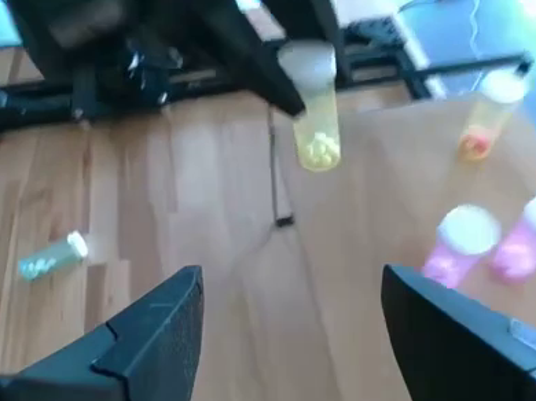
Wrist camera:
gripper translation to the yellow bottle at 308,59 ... Right by 0.01 meters, up by 0.05 meters, forward by 0.10 meters
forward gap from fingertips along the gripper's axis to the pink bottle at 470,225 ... 0.11 meters
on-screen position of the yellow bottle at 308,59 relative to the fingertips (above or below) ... Above
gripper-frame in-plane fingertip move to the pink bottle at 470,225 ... Right by 0.10 meters, down by 0.03 meters
